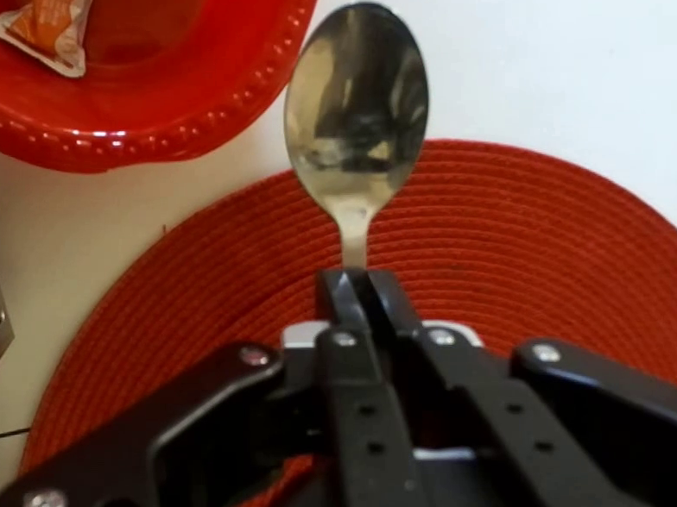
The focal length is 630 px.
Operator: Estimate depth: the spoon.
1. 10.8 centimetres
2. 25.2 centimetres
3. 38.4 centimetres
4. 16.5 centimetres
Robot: 4.
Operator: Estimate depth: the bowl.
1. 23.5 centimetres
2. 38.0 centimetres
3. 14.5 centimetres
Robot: 1.
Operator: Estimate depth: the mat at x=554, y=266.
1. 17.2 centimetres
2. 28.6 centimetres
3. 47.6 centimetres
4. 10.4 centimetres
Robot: 2.
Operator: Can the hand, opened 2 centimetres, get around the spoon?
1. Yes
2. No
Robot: 2.
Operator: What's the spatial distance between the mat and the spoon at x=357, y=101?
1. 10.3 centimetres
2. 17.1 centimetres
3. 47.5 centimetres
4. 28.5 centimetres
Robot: 2.
